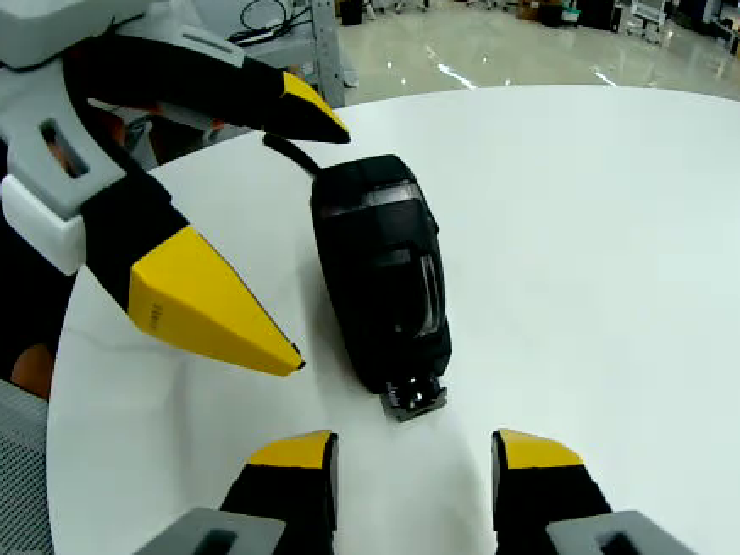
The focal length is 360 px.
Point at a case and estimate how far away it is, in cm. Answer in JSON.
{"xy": [381, 280], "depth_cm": 12.8}
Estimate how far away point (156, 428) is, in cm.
14.5
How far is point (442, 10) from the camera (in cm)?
348.4
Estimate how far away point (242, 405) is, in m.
0.159
